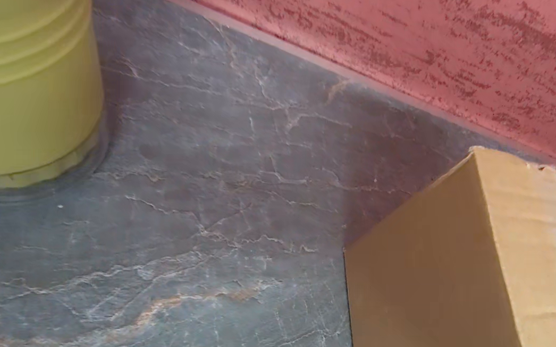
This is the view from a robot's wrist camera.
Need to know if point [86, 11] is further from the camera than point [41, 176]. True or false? False.
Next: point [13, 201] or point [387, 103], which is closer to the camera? Point [13, 201], it seems.
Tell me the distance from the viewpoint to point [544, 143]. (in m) Depth: 0.483 m.
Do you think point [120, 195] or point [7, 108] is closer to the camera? Point [7, 108] is closer.
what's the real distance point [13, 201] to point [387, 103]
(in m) I get 0.347 m.
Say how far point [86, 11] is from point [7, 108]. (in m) Approximately 0.056 m.
